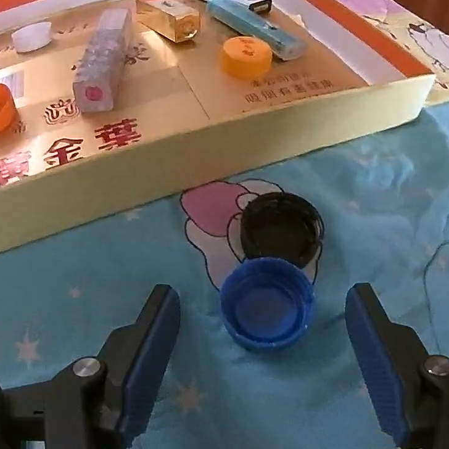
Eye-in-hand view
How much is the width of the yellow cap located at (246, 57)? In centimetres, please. 2.9
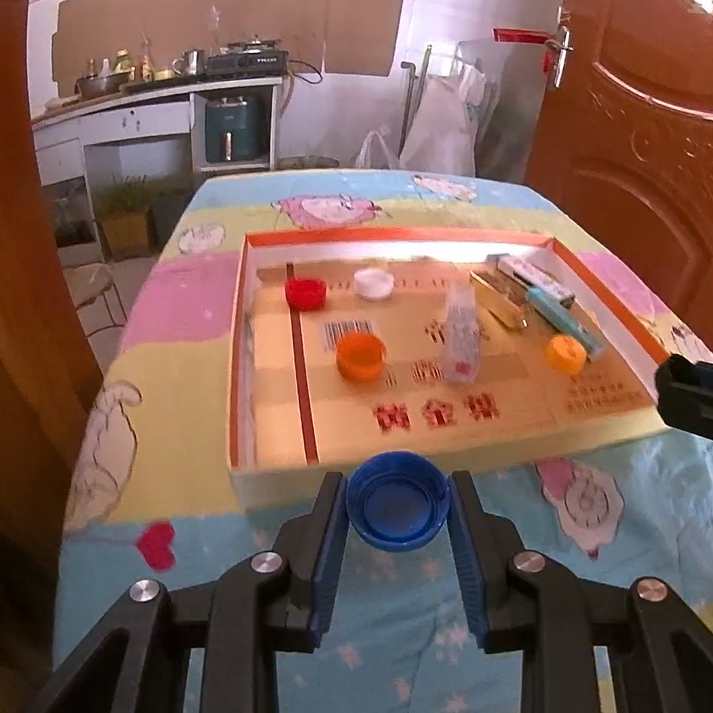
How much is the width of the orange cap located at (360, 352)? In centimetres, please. 2.9
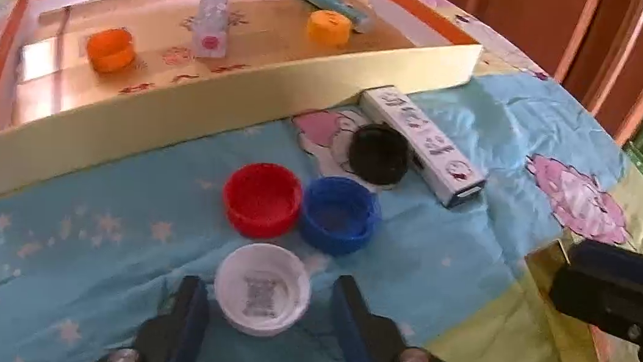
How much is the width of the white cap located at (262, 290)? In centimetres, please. 3.0
